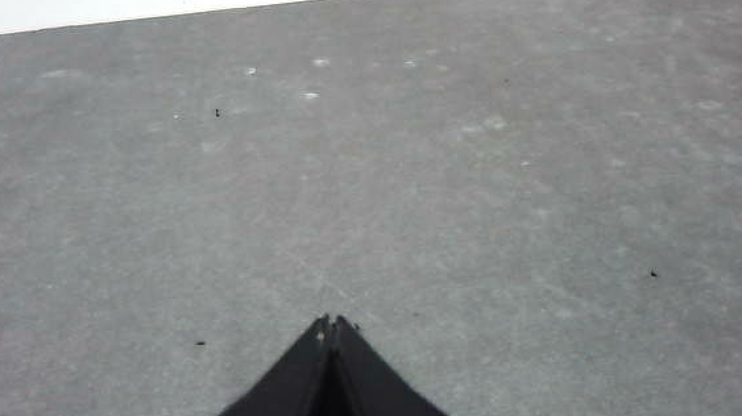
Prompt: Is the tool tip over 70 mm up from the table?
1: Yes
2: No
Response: 1

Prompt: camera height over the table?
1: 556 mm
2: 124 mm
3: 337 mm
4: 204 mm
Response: 4

